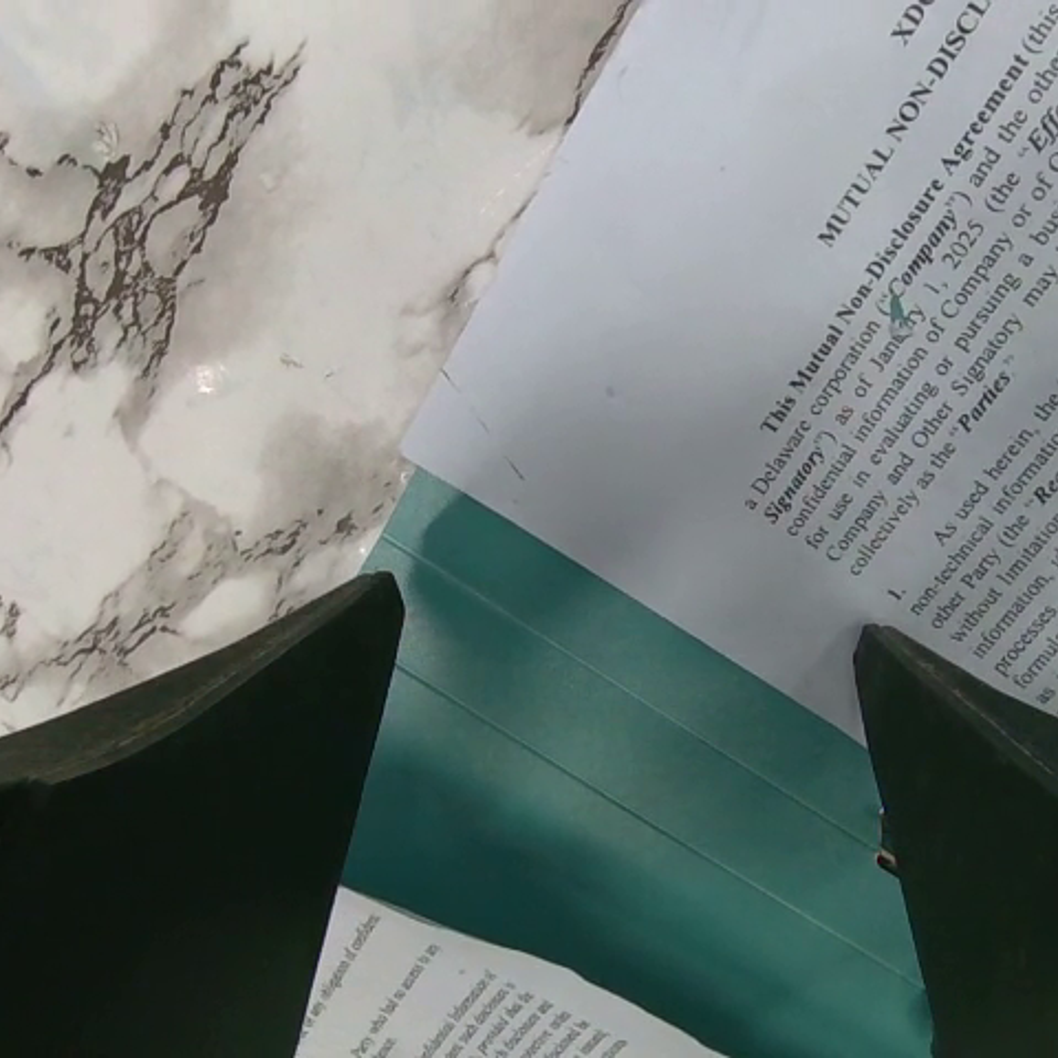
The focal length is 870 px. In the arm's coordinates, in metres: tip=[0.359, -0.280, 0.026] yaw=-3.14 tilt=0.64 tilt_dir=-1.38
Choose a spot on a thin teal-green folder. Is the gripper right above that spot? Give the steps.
Thin teal-green folder: at (596, 799)
Spot straight below the gripper: (621, 630)
Gap right in the image ≈ -0.005 m
Gap up in the image ≈ -0.036 m
Image right, in the arm's axes = (cos(yaw), sin(yaw)) = (cos(-3.14), sin(-3.14)) = (-1.000, -0.002)
Image up, in the arm's axes = (-sin(yaw), cos(yaw)) = (0.002, -1.000)
Move = gap right × image right + gap up × image up = -0.005 × (-1.000, -0.002) + (-0.036) × (0.002, -1.000) = (0.005, 0.036) m
New position = tip + move = (0.359, -0.280) + (0.005, 0.036) = (0.364, -0.244) m
Distance to move = √(0.005² + 0.036²) = 0.036 m
Lined up (within 0.02 m)? 0.036 ≥ 0.02, so no
